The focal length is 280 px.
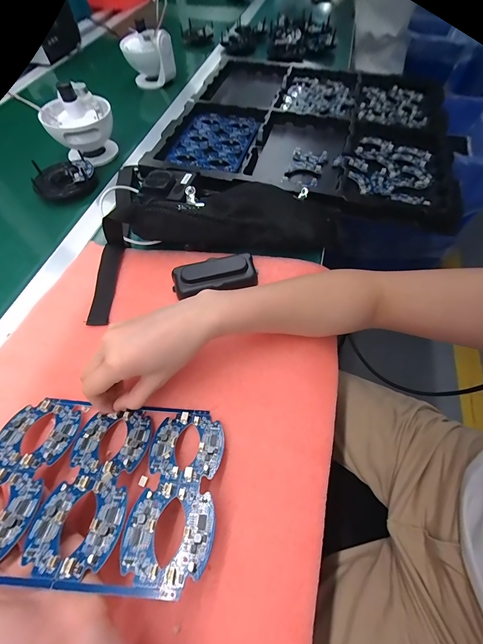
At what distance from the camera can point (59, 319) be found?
0.343 metres

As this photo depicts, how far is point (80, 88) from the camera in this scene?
19.39 inches

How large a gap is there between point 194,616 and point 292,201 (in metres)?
0.461

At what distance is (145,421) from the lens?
28.0 centimetres

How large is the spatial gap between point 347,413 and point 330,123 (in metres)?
0.577

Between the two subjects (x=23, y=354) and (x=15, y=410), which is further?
(x=23, y=354)

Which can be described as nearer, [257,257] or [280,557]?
[280,557]

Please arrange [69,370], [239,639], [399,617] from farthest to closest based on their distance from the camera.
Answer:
[399,617]
[69,370]
[239,639]

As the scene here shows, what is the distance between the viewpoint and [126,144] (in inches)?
33.28

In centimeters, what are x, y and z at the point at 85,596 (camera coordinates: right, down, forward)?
(-10.3, 18.1, 18.5)

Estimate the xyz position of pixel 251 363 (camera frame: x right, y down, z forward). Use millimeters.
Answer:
(11, 46, 313)

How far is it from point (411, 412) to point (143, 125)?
0.958 metres

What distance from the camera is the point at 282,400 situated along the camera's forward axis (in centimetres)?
29.8

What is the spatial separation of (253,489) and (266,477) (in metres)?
0.016

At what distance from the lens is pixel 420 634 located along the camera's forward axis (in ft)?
1.115

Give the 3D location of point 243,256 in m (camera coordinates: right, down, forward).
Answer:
(0.003, -0.085, 0.366)

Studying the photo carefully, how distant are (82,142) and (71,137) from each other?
1.8cm

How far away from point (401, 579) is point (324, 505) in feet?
0.837

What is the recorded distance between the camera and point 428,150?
1.706ft

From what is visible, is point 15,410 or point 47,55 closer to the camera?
point 15,410

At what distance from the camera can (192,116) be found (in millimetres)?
602

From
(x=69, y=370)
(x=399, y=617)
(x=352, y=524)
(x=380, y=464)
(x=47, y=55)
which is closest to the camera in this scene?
(x=69, y=370)

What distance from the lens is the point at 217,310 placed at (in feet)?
0.869
